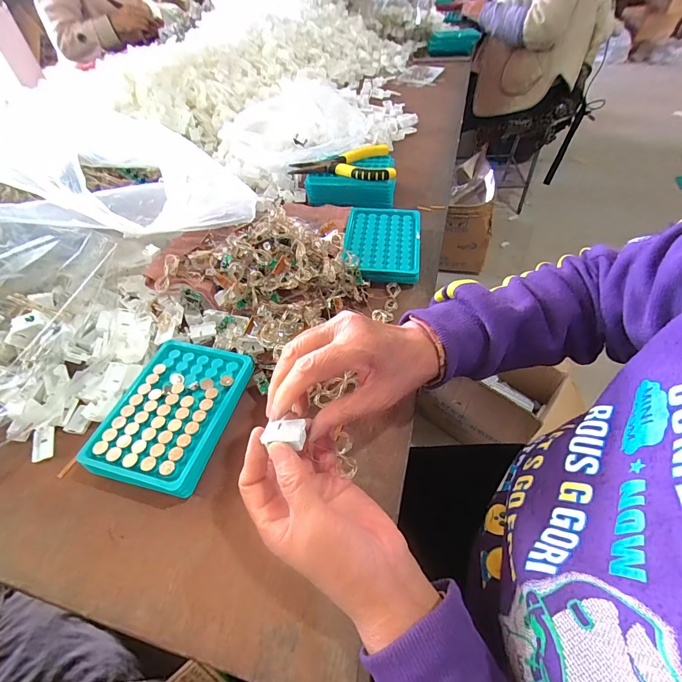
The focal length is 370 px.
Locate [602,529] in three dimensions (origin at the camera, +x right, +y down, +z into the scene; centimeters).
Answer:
(15.2, 11.0, 21.4)

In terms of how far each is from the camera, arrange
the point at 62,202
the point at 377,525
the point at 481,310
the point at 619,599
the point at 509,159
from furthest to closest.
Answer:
the point at 509,159, the point at 62,202, the point at 481,310, the point at 377,525, the point at 619,599

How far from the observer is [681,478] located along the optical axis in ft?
0.60

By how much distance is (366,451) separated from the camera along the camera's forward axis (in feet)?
1.01

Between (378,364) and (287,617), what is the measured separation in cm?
17.6

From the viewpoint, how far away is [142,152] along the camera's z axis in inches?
16.86

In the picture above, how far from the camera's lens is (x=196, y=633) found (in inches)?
9.33

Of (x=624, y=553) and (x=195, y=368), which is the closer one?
(x=624, y=553)

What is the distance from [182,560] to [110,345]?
0.22 metres

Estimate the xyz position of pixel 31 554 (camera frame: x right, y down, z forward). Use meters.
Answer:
(-0.230, 0.159, 0.274)

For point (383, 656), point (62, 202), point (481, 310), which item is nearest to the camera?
point (383, 656)

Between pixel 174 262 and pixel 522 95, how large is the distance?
1648mm

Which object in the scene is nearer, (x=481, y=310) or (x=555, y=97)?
(x=481, y=310)

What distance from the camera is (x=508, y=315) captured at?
0.29m

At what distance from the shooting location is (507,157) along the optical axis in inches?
78.50

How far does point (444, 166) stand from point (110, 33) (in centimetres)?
149.7

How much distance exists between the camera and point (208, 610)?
0.24 m

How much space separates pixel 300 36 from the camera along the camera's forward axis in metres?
0.91

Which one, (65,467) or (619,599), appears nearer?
(619,599)

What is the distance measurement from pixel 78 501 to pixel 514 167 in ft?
8.01

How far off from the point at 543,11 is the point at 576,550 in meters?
1.68

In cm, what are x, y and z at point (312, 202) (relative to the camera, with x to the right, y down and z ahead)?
(-4.4, -21.5, 57.0)

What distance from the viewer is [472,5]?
1376 mm
